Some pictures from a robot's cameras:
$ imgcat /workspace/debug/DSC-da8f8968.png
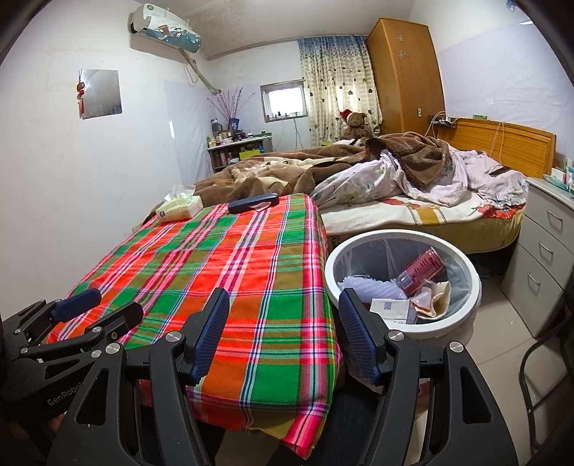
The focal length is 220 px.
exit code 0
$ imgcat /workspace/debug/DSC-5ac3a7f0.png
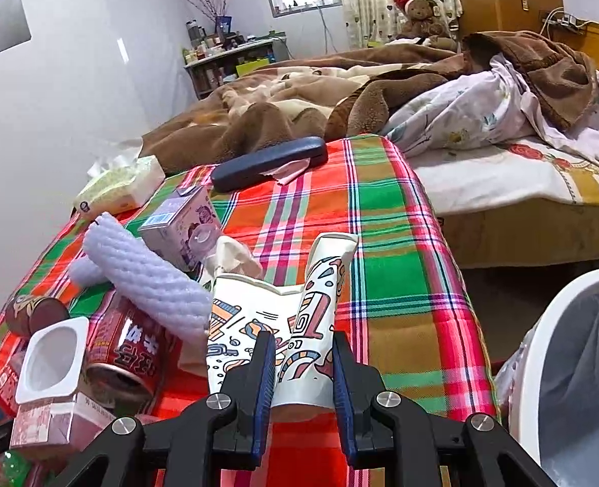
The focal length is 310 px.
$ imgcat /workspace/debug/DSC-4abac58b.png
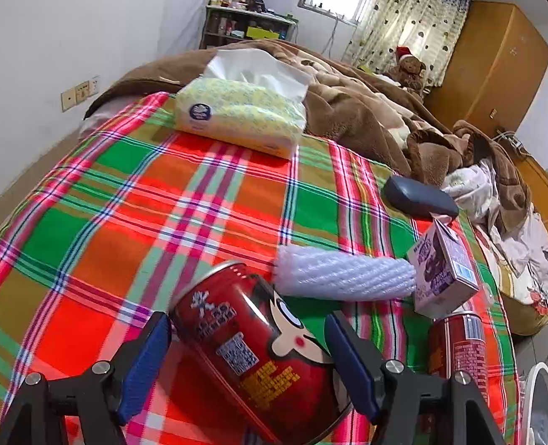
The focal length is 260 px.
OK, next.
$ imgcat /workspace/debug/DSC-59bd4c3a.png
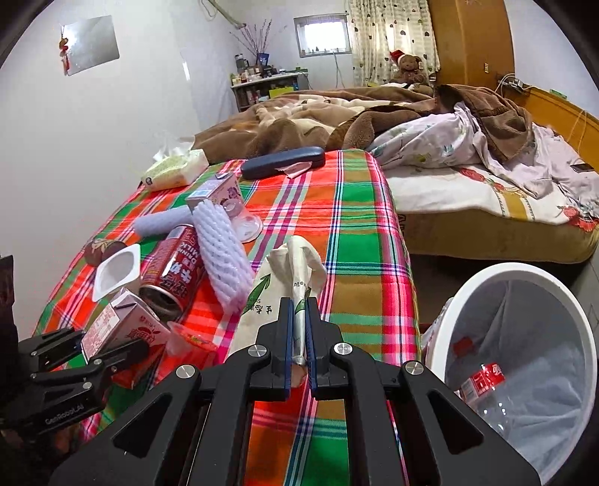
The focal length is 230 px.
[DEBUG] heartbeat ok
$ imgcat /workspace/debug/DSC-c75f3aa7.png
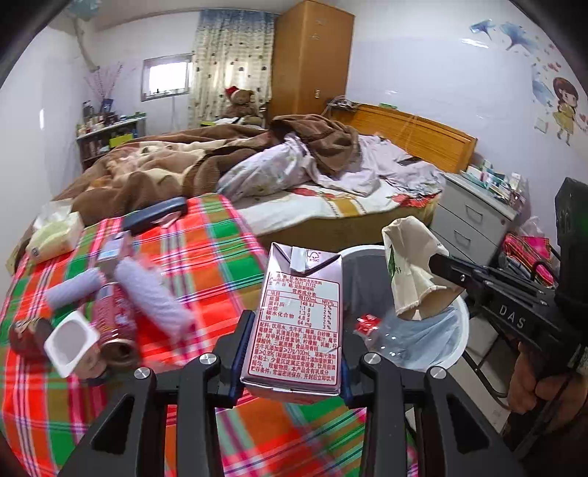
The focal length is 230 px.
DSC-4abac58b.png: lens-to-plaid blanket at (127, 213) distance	0.5 feet
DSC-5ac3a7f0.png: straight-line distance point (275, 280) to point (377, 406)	0.6 feet
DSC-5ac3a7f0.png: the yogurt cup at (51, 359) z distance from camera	0.5 feet
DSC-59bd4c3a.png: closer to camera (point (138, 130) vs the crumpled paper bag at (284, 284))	The crumpled paper bag at (284, 284)
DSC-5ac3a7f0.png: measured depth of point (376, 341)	0.6 feet
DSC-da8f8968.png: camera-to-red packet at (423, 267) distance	1.0 feet
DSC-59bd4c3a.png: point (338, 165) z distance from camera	1.2 feet
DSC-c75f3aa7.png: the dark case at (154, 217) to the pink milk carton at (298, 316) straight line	1.3 feet
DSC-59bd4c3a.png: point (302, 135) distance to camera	1.8 feet
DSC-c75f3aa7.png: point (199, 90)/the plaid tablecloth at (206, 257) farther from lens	Point (199, 90)
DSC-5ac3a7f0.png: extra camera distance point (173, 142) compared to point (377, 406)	1.6 feet
